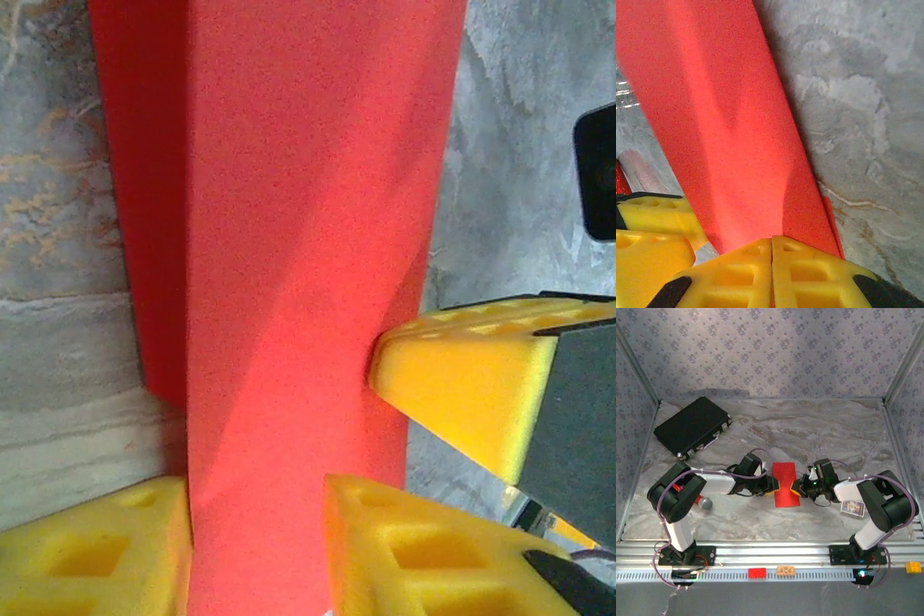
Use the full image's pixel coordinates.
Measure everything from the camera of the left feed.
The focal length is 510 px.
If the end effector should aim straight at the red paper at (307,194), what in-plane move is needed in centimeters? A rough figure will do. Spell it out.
one centimetre to the right, five centimetres up
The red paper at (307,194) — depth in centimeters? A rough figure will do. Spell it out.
ten centimetres
